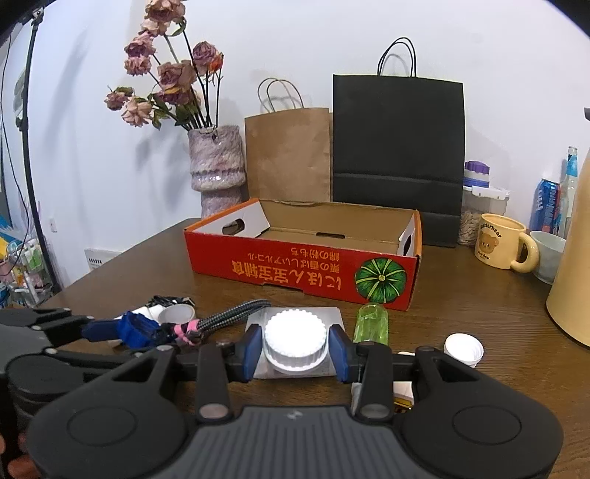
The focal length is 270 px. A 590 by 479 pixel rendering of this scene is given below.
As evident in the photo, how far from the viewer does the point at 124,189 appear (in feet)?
2.739

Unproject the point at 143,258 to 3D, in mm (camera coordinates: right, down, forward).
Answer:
(-306, -14, 492)

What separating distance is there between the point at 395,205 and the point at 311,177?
18.5cm

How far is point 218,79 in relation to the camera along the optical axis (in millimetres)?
568

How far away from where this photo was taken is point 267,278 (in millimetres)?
366

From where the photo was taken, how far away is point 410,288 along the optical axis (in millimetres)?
292

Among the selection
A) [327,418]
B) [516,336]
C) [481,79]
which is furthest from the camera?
[481,79]

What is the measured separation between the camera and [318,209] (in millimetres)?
540

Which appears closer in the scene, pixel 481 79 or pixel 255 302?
pixel 255 302

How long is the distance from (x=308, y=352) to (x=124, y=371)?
0.292 feet

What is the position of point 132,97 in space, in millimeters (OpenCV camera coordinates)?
(-373, -382, 453)

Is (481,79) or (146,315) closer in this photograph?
(146,315)

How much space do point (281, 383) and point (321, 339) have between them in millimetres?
105

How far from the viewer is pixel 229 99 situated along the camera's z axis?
0.606m

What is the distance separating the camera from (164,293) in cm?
37.0

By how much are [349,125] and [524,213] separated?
0.493 m

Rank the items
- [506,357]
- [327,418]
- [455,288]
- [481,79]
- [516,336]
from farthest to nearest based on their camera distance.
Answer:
[481,79], [455,288], [516,336], [506,357], [327,418]

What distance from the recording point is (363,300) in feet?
1.059

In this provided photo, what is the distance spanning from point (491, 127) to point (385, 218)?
1.197 ft

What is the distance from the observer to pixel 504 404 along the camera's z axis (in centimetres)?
4.8

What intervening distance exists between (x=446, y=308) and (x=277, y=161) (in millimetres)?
460

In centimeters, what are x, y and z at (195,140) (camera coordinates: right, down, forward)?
(-22.6, -28.3, 54.4)

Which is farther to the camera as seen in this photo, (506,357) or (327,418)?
(506,357)
